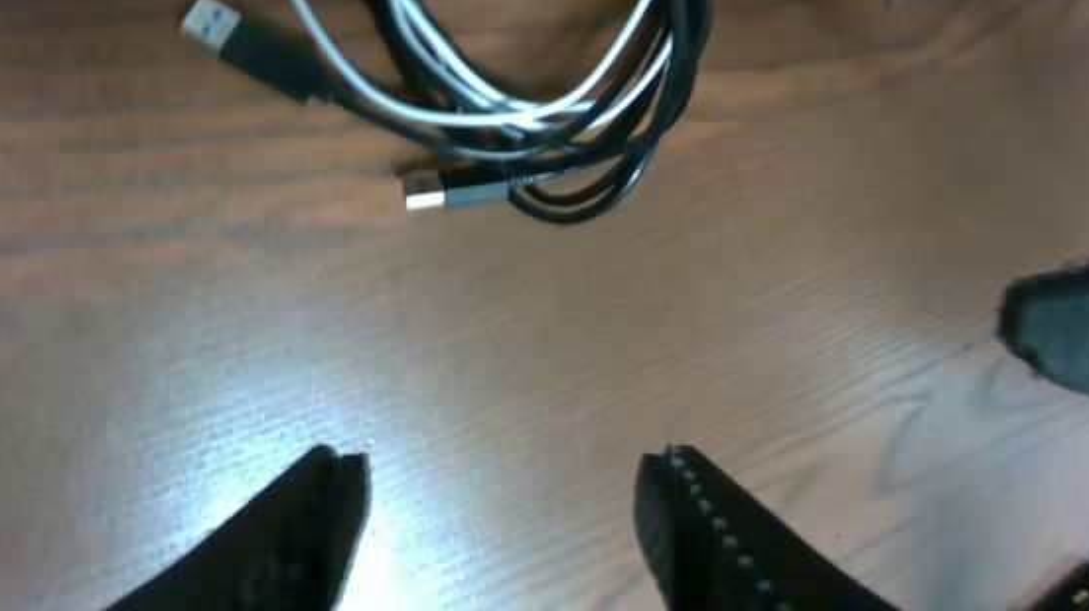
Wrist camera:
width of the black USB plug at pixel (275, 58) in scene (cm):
1.6
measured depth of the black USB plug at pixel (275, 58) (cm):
19.3
